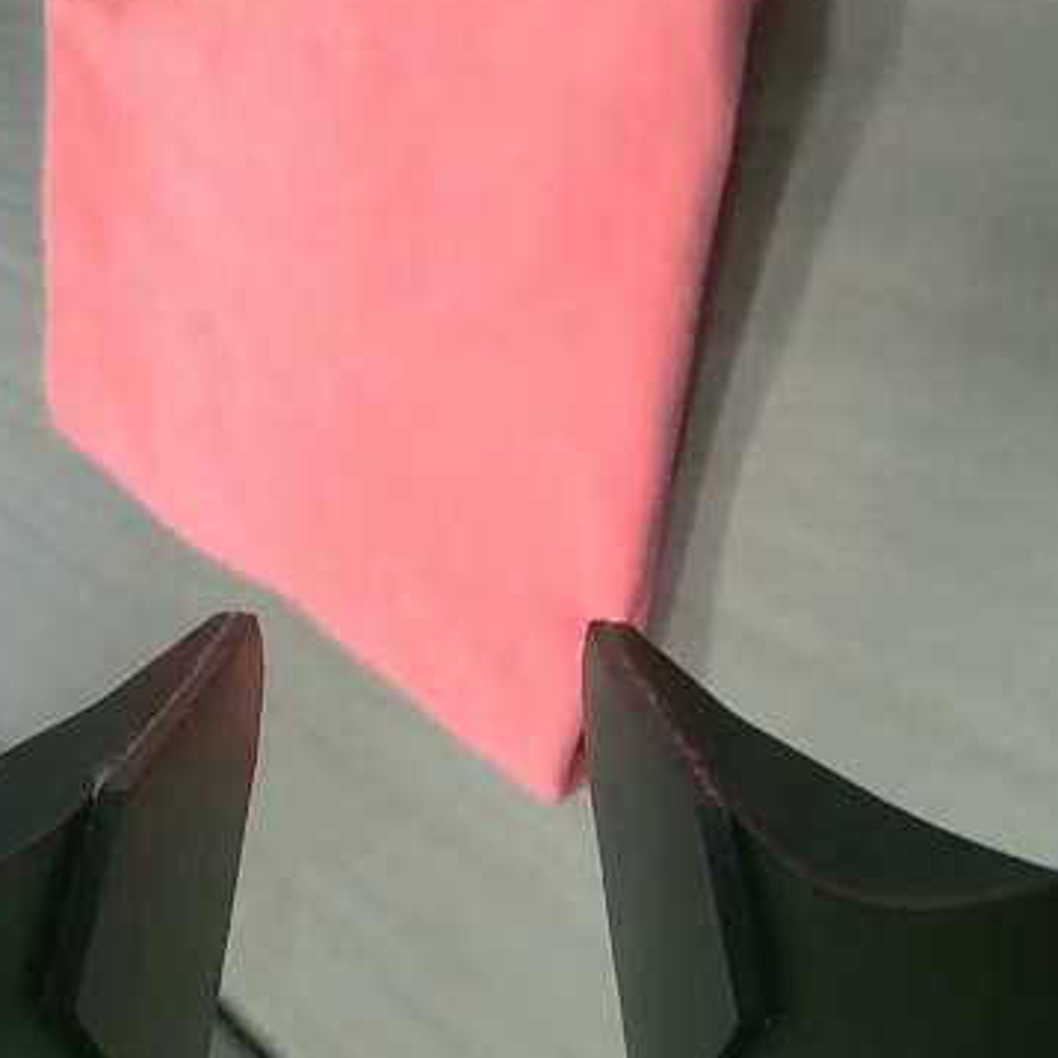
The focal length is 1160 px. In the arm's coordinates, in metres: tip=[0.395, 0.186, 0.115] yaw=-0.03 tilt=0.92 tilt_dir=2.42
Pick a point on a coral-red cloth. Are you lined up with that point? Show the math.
Coral-red cloth: at (397, 57)
Spot straight below the gripper: (805, 470)
Gap right in the picture ~ -0.085 m
Gap up in the picture ~ 0.072 m
Picture right, in the arm's axes = (cos(yaw), sin(yaw)) = (cos(-0.03), sin(-0.03)) = (1.000, -0.030)
Picture up, in the arm's axes = (-sin(yaw), cos(yaw)) = (0.030, 1.000)
Move = gap right * picture right + gap up * picture up = -0.085 * (1.000, -0.030) + 0.072 * (0.030, 1.000) = (-0.083, 0.075) m
Goal = tip + move = (0.395, 0.186) + (-0.083, 0.075) = (0.312, 0.261) m
Length of the move = sqrt((-0.083)**2 + 0.075**2) = 0.112 m
Lined up (within 0.02 m)? 0.112 >= 0.02, so no
